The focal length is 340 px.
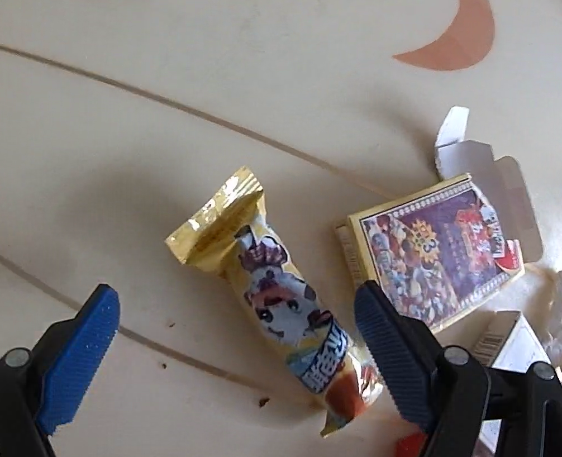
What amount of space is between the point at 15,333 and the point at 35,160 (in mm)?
82

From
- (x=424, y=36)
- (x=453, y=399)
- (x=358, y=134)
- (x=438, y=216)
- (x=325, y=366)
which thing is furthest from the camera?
(x=424, y=36)

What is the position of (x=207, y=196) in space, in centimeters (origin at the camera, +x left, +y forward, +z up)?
(3.1, 14.1, 1.3)

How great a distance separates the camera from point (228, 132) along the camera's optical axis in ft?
0.48

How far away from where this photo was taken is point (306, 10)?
165 millimetres

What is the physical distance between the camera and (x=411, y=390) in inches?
2.98

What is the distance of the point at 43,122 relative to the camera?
131 mm

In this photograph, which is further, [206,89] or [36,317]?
[206,89]

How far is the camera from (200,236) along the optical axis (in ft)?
0.37

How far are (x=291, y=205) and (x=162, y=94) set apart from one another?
0.08m

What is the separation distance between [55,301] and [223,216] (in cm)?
8.5

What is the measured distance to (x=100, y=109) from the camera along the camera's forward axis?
0.449ft

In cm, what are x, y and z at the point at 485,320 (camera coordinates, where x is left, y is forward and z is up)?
(-11.2, 15.9, -5.1)

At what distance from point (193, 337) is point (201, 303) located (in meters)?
0.01

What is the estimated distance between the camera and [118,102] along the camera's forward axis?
0.14 meters

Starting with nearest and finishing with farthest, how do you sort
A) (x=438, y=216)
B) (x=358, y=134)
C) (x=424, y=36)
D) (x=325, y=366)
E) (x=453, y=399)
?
(x=453, y=399)
(x=325, y=366)
(x=438, y=216)
(x=358, y=134)
(x=424, y=36)

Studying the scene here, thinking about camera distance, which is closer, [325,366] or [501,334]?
[325,366]

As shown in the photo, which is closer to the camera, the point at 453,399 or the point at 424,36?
the point at 453,399

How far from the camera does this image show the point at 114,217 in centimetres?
13.2

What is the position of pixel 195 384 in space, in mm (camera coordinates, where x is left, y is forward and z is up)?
(34, 130, -65)

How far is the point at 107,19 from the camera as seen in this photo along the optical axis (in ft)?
0.47

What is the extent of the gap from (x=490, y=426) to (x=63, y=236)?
0.22 metres

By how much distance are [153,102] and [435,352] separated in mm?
148
